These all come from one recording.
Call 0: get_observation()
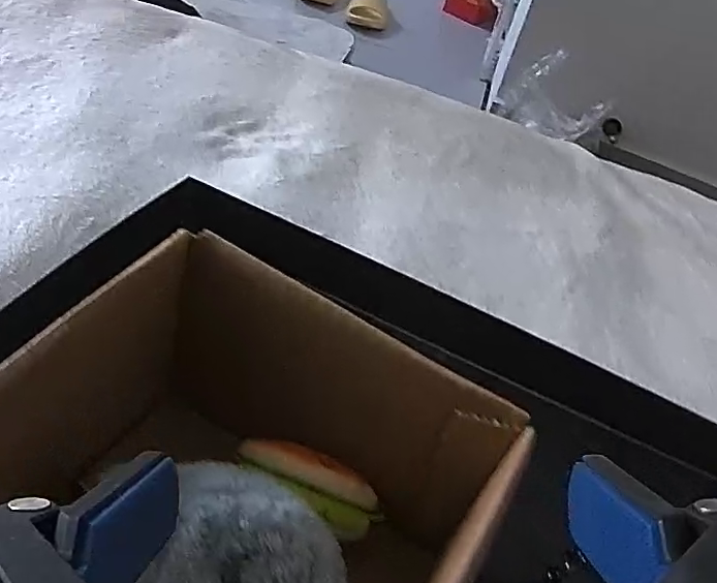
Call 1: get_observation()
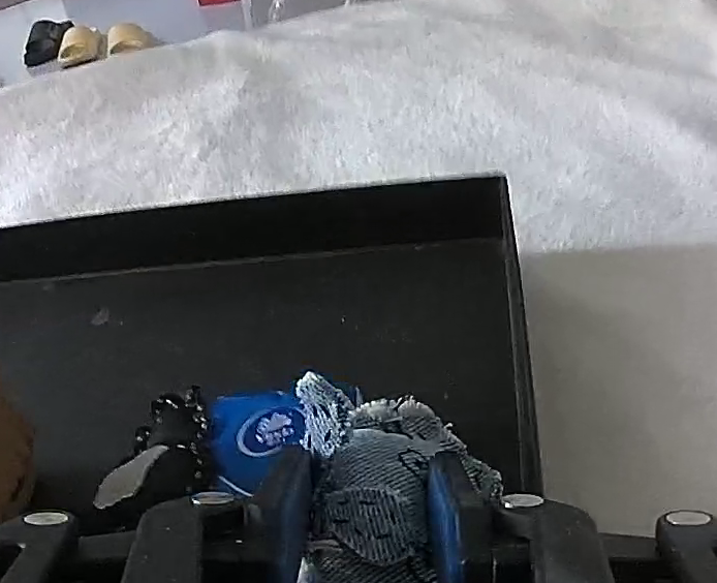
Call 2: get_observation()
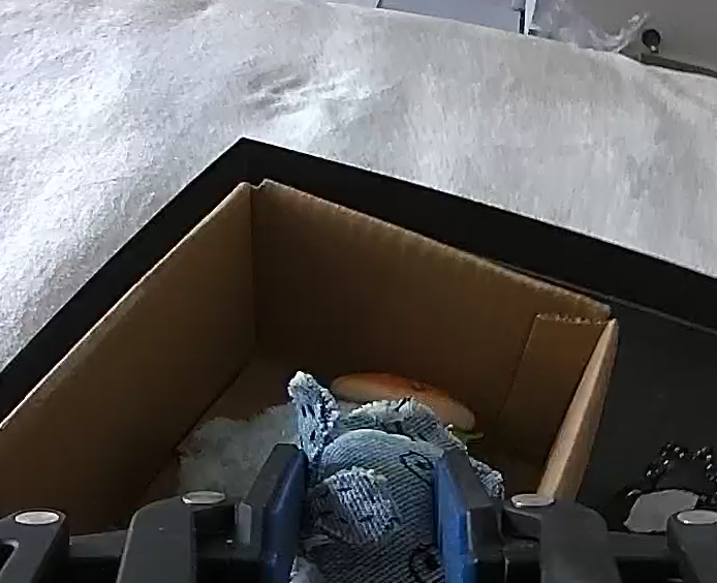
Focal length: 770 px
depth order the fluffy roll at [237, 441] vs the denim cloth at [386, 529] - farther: fluffy roll
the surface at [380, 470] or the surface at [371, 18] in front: surface at [380, 470]
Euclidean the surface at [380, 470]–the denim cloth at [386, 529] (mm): 10
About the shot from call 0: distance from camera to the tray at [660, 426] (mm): 365
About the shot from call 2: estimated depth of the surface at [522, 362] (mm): 268
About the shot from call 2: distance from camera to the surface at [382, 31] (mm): 597
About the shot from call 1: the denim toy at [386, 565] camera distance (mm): 118
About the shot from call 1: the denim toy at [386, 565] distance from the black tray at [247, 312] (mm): 202
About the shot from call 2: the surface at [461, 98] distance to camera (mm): 536
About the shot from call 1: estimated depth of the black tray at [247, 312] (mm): 310
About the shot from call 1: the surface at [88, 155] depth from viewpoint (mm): 470
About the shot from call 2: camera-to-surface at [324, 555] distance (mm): 121
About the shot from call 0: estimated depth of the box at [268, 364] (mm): 286
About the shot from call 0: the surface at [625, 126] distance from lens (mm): 1456
